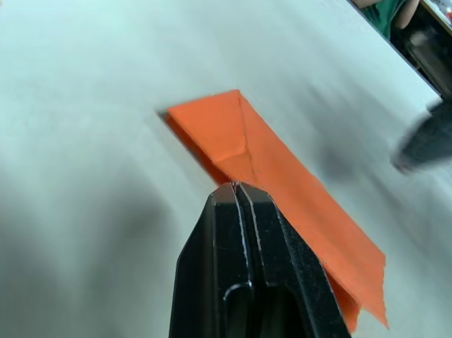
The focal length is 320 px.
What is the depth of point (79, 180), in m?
0.109
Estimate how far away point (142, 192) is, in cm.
12.0
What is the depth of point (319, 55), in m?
0.298
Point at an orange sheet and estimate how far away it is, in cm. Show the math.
Location: (220, 127)
Endpoints: (196, 101), (385, 312)
Size in pixels = √((385 - 196)² + (312 - 101)²) = 283 px
True size ≈ 14.1 cm
Depth = focal length · true size / size in pixels = 320 · 14.1 / 283 = 15.9 cm
